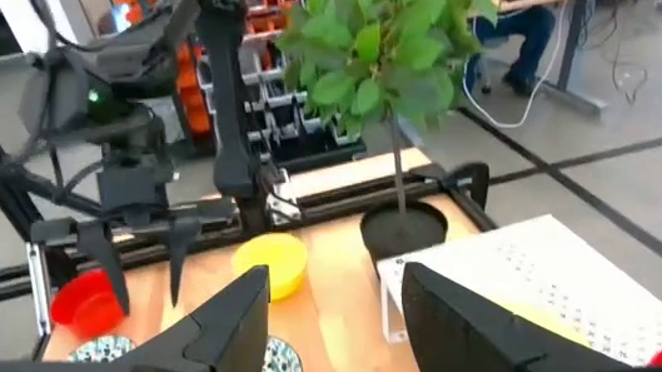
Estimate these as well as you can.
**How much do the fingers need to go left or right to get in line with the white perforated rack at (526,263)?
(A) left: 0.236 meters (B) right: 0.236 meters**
(B)

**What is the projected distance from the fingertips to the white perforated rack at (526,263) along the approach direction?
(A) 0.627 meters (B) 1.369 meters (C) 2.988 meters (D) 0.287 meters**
(D)

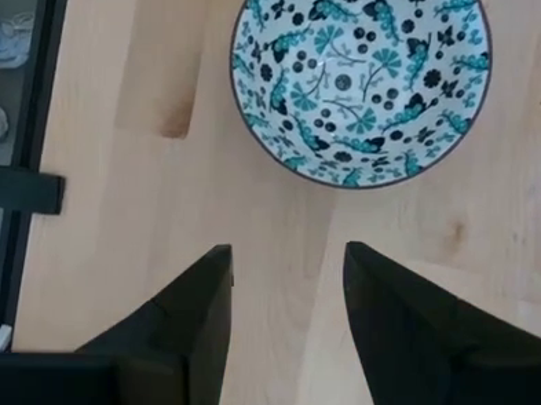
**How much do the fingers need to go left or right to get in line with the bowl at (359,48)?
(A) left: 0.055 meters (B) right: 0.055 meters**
(B)

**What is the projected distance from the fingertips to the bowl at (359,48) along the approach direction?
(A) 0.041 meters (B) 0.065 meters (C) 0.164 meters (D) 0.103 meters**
(C)

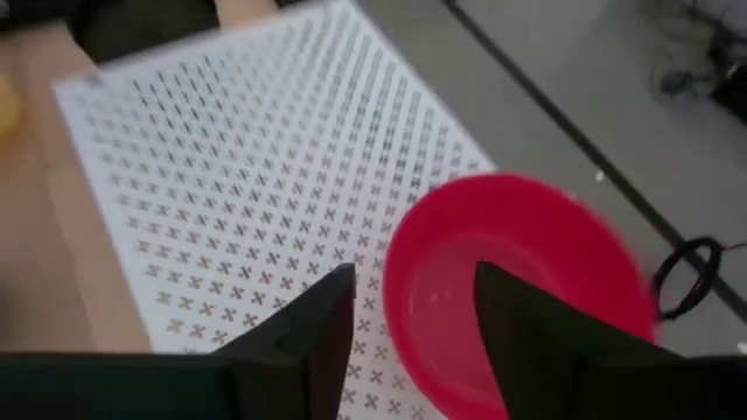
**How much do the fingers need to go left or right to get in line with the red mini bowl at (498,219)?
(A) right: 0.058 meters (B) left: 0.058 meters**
(A)

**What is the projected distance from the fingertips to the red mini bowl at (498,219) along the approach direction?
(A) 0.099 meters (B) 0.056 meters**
(A)

